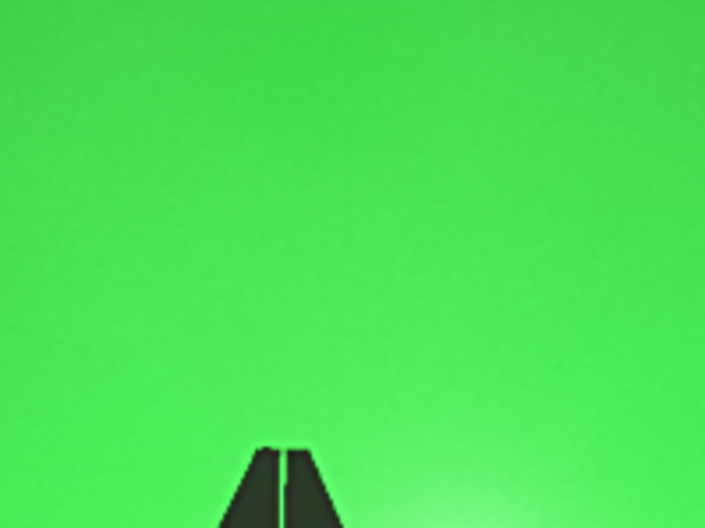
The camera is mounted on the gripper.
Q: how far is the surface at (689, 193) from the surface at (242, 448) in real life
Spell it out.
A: thirteen centimetres
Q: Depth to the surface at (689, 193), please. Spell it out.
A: twenty-two centimetres
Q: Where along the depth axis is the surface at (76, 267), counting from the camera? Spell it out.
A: twenty-two centimetres
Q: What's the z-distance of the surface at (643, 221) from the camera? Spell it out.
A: twenty-two centimetres
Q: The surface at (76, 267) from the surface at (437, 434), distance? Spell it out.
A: ten centimetres
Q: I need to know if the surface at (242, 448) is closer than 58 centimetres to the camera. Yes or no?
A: yes
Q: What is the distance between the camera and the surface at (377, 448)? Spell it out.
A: twenty-five centimetres
